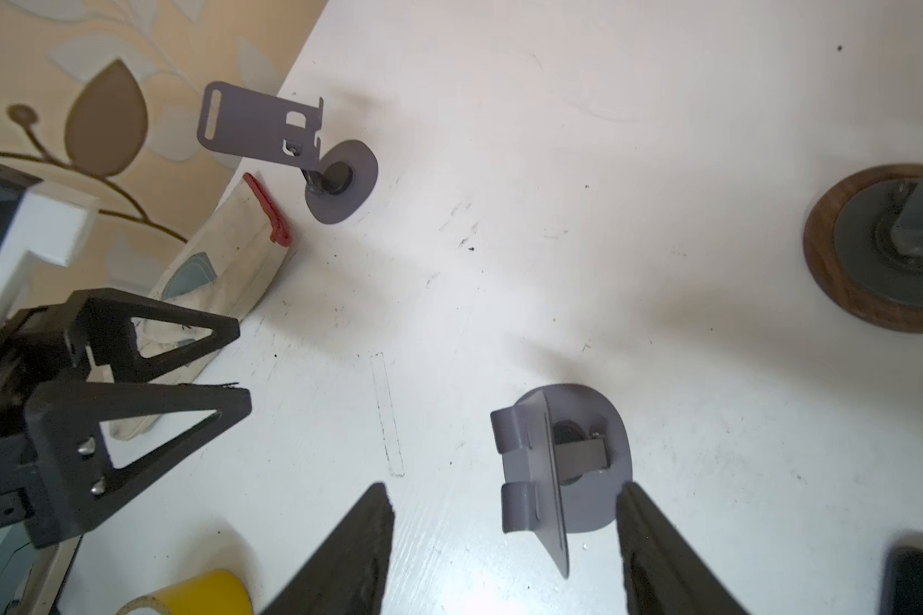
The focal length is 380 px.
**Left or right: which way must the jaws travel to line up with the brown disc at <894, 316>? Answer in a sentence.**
Compared with the jaws, the brown disc at <894, 316> is off to the right.

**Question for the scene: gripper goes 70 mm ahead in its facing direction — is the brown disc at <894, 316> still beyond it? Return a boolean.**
true

